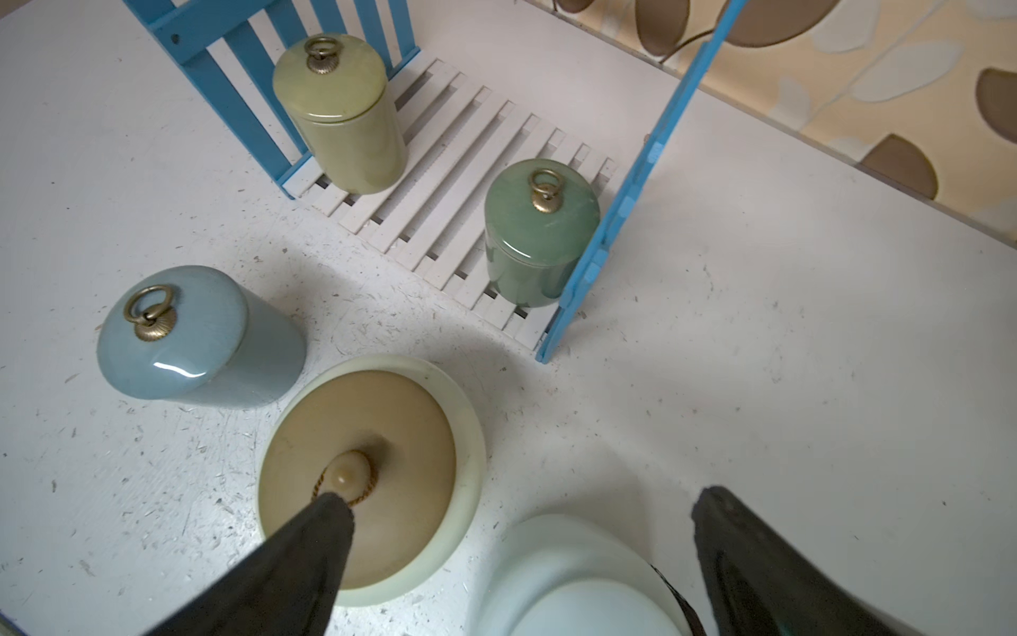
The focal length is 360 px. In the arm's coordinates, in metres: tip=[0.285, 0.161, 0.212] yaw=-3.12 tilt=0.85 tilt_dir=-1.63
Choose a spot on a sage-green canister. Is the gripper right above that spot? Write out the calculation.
Sage-green canister: pixel (330, 82)
Spot straight below the gripper: (493, 481)
Error right in the picture ~ -0.129 m
Error up in the picture ~ 0.246 m
Picture right, in the arm's axes = (cos(yaw), sin(yaw)) = (cos(-3.12), sin(-3.12)) = (-1.000, -0.022)
Picture up, in the arm's axes = (-sin(yaw), cos(yaw)) = (0.022, -1.000)
Move = error right * picture right + error up * picture up = -0.129 * (-1.000, -0.022) + 0.246 * (0.022, -1.000) = (0.134, -0.243) m
Goal = tip + move = (0.285, 0.161) + (0.134, -0.243) = (0.419, -0.082) m
Distance to move = sqrt(0.134**2 + (-0.243)**2) = 0.277 m
Lined up (within 0.02 m)? 0.277 >= 0.02, so no
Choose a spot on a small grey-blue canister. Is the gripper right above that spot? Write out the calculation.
Small grey-blue canister: pixel (196, 343)
Spot straight below the gripper: (493, 481)
Error right in the picture ~ -0.181 m
Error up in the picture ~ 0.072 m
Picture right, in the arm's axes = (cos(yaw), sin(yaw)) = (cos(-3.12), sin(-3.12)) = (-1.000, -0.022)
Picture up, in the arm's axes = (-sin(yaw), cos(yaw)) = (0.022, -1.000)
Move = error right * picture right + error up * picture up = -0.181 * (-1.000, -0.022) + 0.072 * (0.022, -1.000) = (0.183, -0.068) m
Goal = tip + move = (0.285, 0.161) + (0.183, -0.068) = (0.468, 0.093) m
Distance to move = sqrt(0.183**2 + (-0.068)**2) = 0.195 m
Lined up (within 0.02 m)? 0.195 >= 0.02, so no
